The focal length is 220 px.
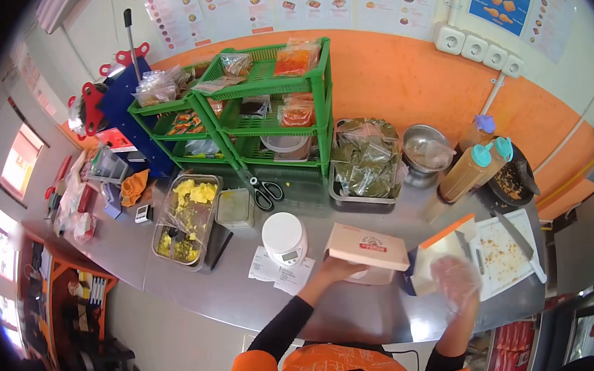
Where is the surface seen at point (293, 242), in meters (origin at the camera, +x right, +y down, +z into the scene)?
(-0.011, 0.149, 0.564)

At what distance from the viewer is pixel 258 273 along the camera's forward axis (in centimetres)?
55.6

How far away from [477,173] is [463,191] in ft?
0.308

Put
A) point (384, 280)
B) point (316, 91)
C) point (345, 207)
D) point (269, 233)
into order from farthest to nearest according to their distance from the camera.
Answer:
point (345, 207) > point (269, 233) > point (384, 280) > point (316, 91)

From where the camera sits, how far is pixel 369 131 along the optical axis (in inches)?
25.40

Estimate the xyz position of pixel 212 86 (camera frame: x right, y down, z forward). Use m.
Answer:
(-0.185, -0.213, 0.415)

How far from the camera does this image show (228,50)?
1.641 feet

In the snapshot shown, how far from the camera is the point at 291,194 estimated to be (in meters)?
0.666

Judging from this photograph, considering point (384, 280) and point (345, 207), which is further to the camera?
point (345, 207)

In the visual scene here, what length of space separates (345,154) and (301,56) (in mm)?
316

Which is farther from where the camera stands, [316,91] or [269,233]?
[269,233]

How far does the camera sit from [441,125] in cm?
72.0

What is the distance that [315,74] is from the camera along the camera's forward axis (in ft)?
1.204

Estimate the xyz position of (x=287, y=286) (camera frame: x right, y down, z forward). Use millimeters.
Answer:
(-28, 262, 529)

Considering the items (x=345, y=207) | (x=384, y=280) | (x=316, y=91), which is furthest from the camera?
(x=345, y=207)

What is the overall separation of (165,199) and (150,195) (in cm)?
26.2

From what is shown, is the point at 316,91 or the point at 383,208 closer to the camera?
the point at 316,91

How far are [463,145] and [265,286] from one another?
746 mm

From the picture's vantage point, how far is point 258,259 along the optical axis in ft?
1.892

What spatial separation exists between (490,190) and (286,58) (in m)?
0.787

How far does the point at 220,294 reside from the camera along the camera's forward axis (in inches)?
21.32

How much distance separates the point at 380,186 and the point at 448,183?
216mm

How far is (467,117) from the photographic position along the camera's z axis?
633mm
